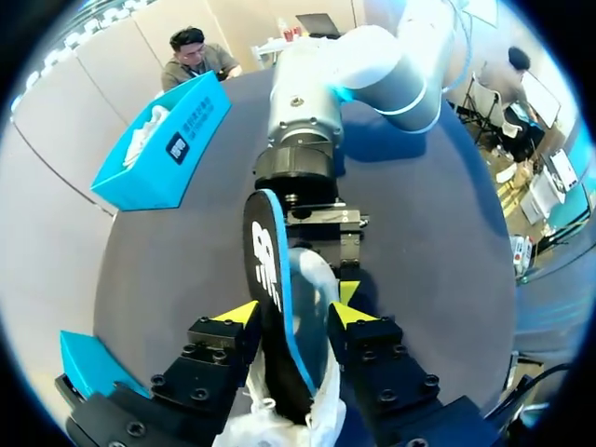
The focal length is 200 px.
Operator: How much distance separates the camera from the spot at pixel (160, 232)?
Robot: 34.1cm
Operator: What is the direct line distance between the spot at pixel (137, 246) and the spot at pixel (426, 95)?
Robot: 60.1cm
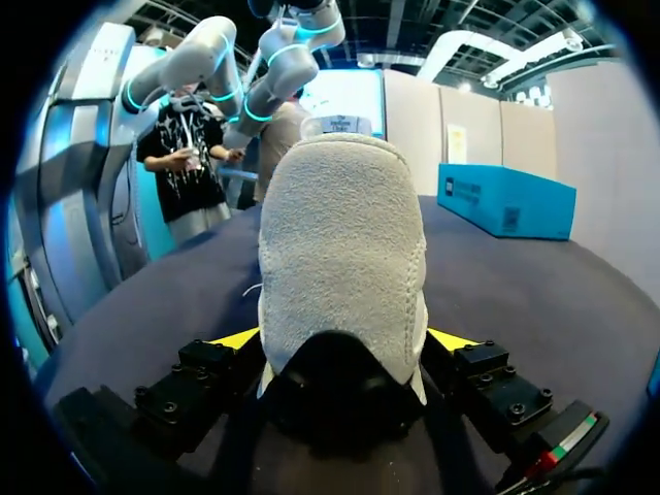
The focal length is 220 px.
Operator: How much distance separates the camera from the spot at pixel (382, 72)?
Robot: 140.6cm
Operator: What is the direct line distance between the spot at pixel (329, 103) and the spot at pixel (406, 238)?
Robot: 192.6cm
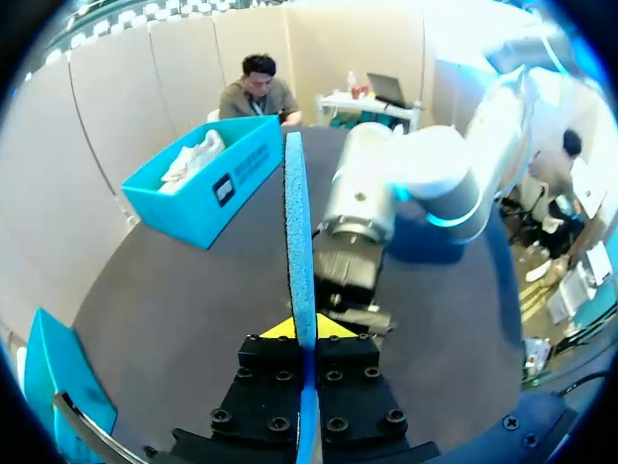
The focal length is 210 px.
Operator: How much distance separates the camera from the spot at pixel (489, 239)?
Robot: 34.2cm
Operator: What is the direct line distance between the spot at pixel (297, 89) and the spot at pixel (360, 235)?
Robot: 246.1cm
